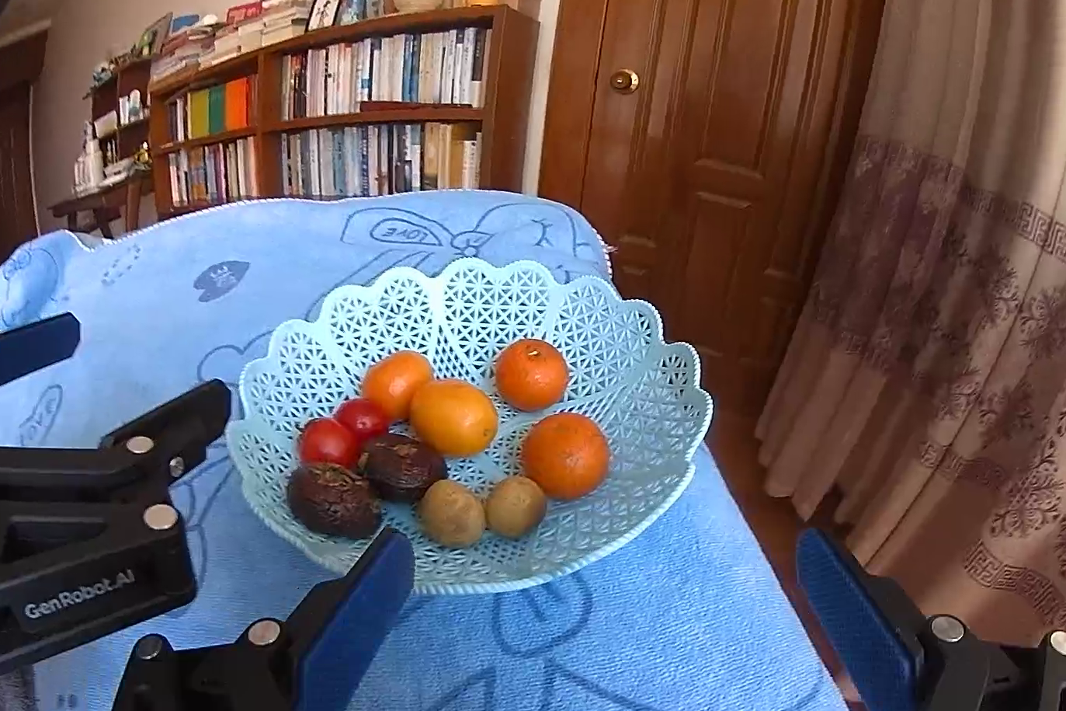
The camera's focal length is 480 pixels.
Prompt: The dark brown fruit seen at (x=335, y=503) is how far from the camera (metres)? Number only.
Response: 0.147

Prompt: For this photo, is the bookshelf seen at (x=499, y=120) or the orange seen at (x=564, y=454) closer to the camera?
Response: orange

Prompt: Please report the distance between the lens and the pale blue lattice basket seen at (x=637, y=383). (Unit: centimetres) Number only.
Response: 24.4

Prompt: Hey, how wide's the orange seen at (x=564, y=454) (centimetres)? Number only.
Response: 3.7

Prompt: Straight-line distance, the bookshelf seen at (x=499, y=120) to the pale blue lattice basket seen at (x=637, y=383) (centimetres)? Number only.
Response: 102.7

